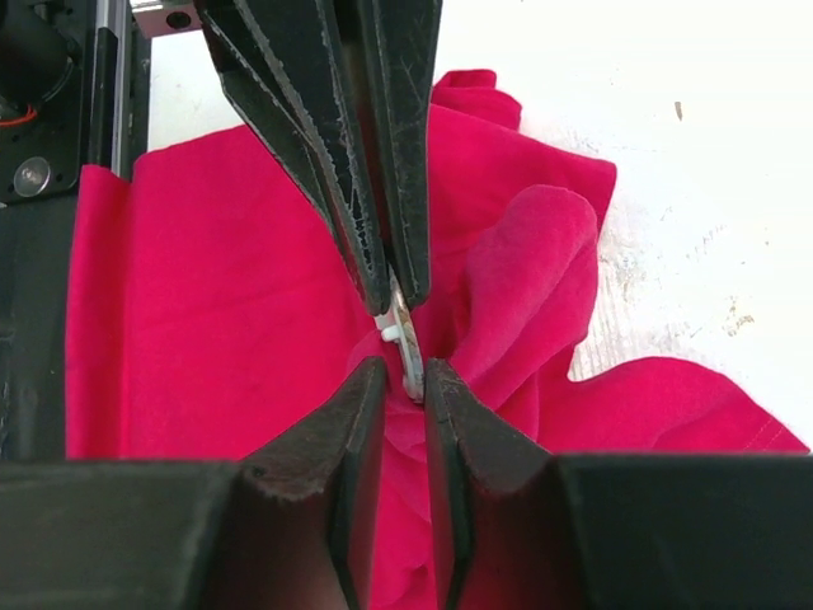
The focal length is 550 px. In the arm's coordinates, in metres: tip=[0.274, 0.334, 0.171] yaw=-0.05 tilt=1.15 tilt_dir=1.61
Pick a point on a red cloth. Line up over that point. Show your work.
Red cloth: pixel (221, 333)
Spot straight below the gripper: (402, 371)
Gap right in the image ~ -0.148 m
Gap up in the image ~ 0.050 m
Image right, in the arm's axes = (cos(yaw), sin(yaw)) = (cos(-0.05), sin(-0.05)) = (0.999, -0.050)
Image up, in the arm's axes = (-sin(yaw), cos(yaw)) = (0.050, 0.999)
Move = gap right * image right + gap up * image up = -0.148 * (0.999, -0.050) + 0.050 * (0.050, 0.999) = (-0.145, 0.057) m
Target = tip + move = (0.274, 0.334) + (-0.145, 0.057) = (0.129, 0.391) m
Length of the move = sqrt((-0.145)**2 + 0.057**2) = 0.156 m
Lined up before the move (within 0.02 m)? 0.156 >= 0.02, so no
